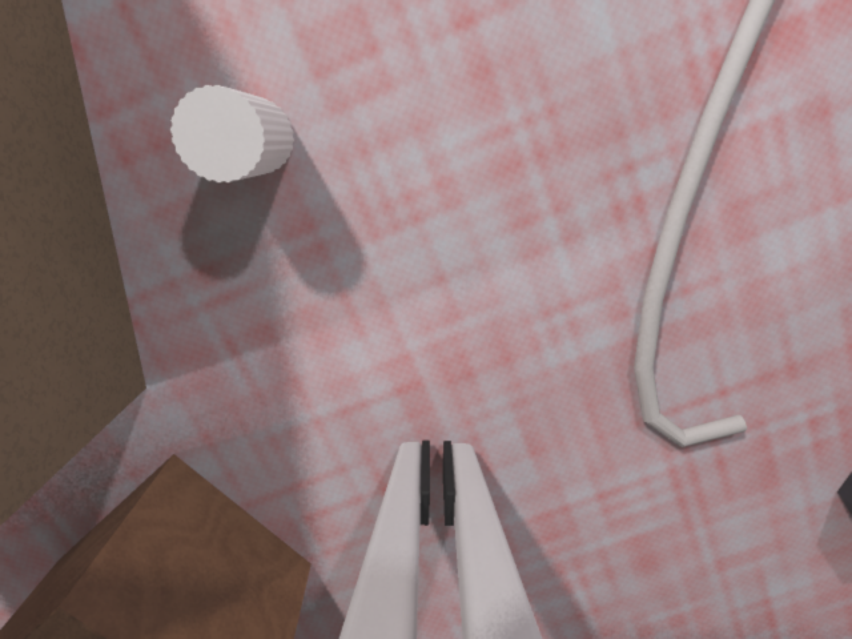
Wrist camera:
The left-right offset of the cube @ (169, 571) with respect to the end effector is 60 mm left.
Getting the TCP in line with the cap takes 38 mm left and 81 mm up.
Point (637, 495) is positioned to the gripper's right.
To line up on point (735, 519), the camera view shows the gripper should go down.
Relative to the end effector, point (784, 354) falls on the right.
